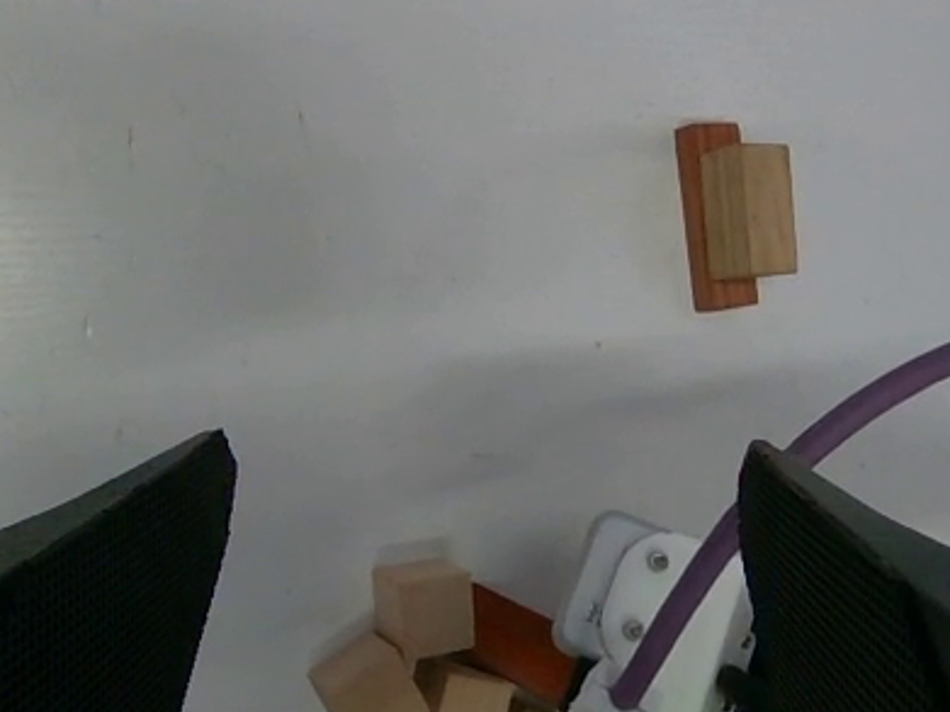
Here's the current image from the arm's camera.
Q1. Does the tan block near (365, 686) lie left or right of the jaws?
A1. Left.

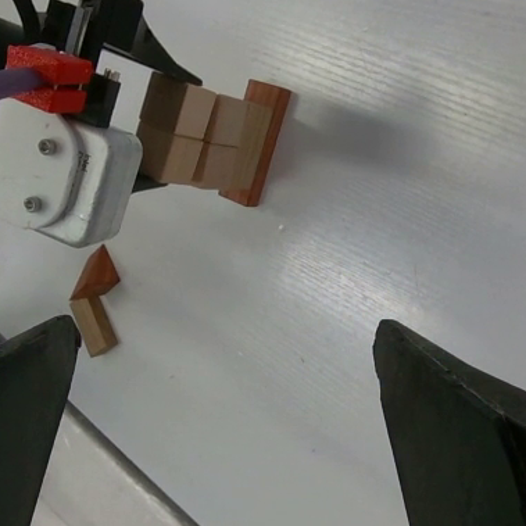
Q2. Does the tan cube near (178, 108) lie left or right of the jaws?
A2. Left.

